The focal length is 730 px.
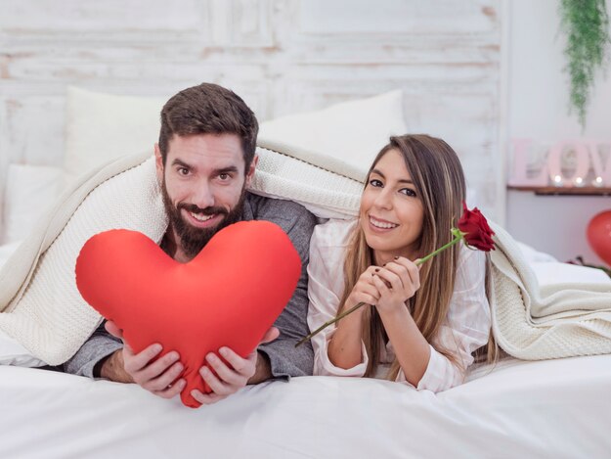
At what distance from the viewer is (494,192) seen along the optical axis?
8.91 ft

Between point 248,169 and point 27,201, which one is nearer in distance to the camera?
point 248,169

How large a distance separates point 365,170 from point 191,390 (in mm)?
674

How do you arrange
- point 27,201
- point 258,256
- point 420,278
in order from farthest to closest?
point 27,201 → point 420,278 → point 258,256

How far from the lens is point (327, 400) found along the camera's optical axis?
3.63 ft

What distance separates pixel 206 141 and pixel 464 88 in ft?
5.29

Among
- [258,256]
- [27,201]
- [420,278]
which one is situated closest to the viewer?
[258,256]

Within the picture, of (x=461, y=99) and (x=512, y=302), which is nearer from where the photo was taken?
(x=512, y=302)

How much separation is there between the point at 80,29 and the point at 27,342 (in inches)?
69.5

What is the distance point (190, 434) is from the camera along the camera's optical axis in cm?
109

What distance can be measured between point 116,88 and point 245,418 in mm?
1914

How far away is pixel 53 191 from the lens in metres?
2.53

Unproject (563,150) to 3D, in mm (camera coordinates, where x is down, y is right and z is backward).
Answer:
(-294, 957, -2697)

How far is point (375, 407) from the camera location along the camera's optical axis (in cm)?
110

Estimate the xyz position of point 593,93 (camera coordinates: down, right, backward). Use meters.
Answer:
(-0.51, 1.08, -2.72)

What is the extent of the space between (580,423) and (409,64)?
6.01ft

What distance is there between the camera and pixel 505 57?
267 centimetres

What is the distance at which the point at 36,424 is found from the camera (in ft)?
3.67

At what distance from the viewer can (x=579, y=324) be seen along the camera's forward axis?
1231mm

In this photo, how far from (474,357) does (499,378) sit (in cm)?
18

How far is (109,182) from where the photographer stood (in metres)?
1.48

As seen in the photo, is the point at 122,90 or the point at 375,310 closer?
the point at 375,310

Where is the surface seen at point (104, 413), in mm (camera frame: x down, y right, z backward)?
(279, -305, -1104)
